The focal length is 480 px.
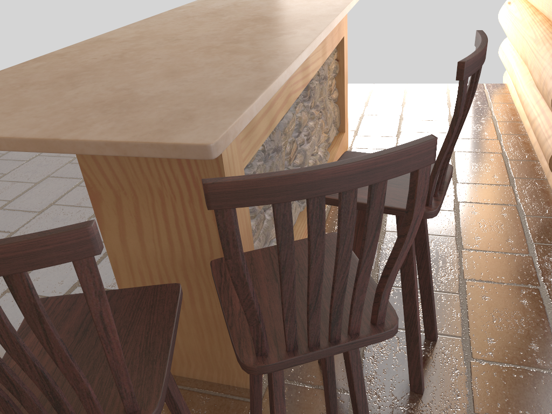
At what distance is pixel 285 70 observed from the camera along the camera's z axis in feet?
5.06

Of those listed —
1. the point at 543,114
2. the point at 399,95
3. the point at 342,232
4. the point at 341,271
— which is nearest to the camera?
the point at 342,232

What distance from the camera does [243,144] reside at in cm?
163

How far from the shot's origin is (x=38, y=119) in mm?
1304

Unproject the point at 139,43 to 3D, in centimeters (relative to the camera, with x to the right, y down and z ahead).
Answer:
(-62, -74, 217)

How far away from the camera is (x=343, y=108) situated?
12.3ft

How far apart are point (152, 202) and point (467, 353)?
1.47m

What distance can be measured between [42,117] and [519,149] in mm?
3551

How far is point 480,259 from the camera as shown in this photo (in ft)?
8.60

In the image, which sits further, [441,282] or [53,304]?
[441,282]

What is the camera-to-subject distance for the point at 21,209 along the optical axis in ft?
11.8

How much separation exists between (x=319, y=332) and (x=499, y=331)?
4.89ft

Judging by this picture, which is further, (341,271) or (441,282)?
(441,282)

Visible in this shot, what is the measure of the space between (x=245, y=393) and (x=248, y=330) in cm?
101

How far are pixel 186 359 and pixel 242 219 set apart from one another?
2.43 ft

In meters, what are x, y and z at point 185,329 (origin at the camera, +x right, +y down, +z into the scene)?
(-0.37, 0.49, 1.92)

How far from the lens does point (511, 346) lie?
6.83ft

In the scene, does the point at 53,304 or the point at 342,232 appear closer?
the point at 342,232

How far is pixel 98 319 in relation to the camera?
2.42 feet

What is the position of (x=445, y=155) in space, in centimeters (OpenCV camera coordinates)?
(50, -15, 140)

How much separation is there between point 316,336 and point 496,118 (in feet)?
13.1

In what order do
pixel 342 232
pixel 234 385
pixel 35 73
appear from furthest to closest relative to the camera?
pixel 234 385 → pixel 35 73 → pixel 342 232

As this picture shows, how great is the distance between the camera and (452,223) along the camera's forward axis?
294cm
